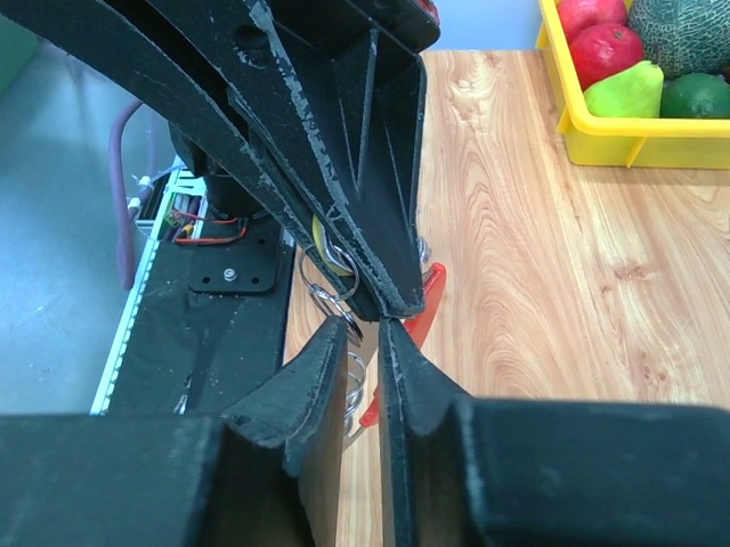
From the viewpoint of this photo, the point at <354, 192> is 0.129 meters away.
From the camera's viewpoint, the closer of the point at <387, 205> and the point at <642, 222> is the point at <387, 205>.
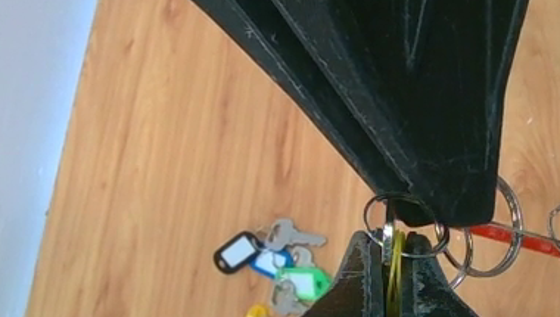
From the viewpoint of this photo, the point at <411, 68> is 0.110 meters away.
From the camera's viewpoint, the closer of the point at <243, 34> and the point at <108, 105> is the point at <243, 34>.
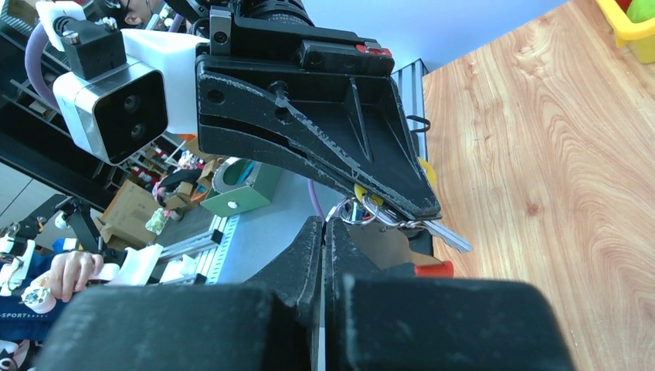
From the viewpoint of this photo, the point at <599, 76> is 0.397 meters away.
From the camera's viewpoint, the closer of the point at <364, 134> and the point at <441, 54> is the point at <364, 134>.
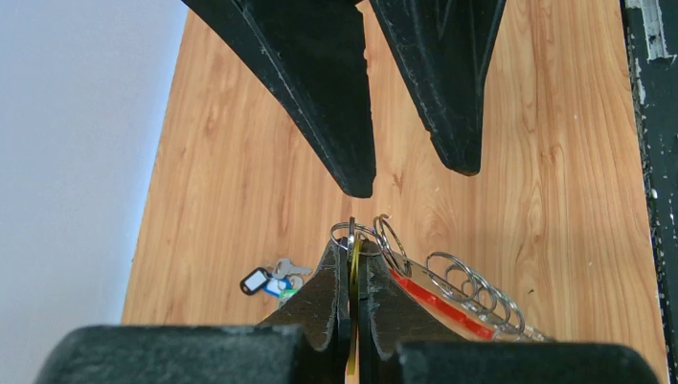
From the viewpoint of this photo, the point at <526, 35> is 0.373 meters away.
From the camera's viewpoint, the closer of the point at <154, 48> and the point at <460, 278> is the point at <460, 278>.
